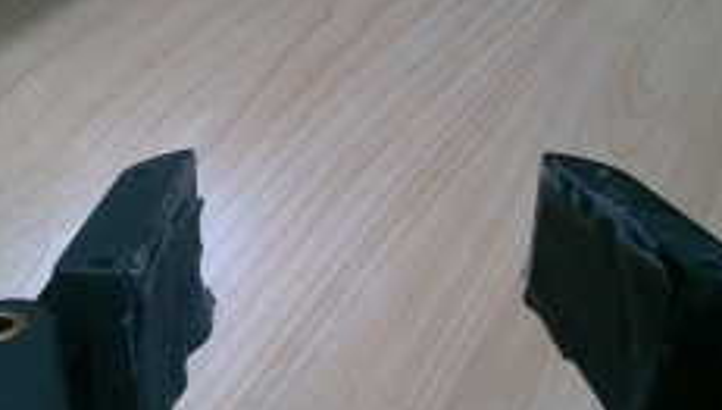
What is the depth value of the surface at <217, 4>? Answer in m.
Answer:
Around 0.261 m
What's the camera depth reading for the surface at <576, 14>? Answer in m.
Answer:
Around 0.337 m
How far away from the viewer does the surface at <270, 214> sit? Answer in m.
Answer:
Around 0.221 m
